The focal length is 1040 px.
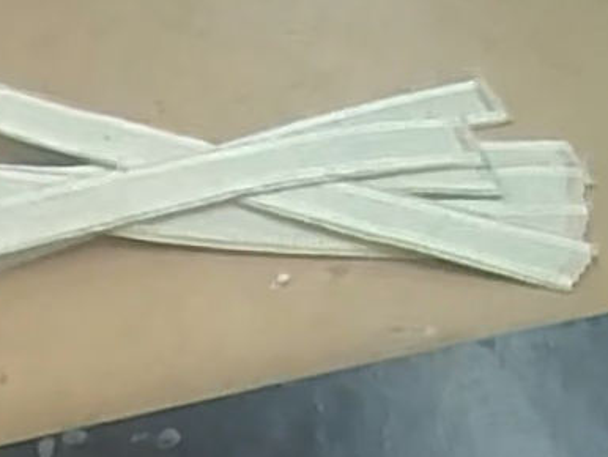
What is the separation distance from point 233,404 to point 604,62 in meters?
0.173

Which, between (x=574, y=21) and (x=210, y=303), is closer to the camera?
(x=210, y=303)

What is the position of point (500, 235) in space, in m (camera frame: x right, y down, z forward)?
(0.057, 0.002, 0.298)

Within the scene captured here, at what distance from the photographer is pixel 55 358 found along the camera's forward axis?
286 millimetres

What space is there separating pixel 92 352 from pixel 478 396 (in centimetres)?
10.6

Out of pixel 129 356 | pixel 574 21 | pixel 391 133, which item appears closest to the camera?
pixel 129 356

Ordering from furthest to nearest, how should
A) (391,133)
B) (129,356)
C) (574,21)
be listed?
(574,21) → (391,133) → (129,356)

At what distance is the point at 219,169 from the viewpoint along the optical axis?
1.020 feet

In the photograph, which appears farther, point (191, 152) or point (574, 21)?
point (574, 21)

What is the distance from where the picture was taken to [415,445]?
243 mm

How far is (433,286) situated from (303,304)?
3.7 centimetres

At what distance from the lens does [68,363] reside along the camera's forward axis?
285 mm

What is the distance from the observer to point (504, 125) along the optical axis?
32.9cm

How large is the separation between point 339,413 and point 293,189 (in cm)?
8.2

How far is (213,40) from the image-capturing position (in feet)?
1.186

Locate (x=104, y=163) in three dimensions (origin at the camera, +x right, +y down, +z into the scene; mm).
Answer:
(-59, -20, 315)

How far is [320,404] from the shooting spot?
0.826 ft

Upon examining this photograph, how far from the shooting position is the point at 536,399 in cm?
24.9

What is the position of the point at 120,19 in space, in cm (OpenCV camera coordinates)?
(-6.4, -7.3, 36.8)

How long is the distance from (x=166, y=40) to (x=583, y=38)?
143 mm

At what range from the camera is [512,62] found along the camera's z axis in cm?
34.3

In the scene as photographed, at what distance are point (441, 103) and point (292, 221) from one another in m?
0.064
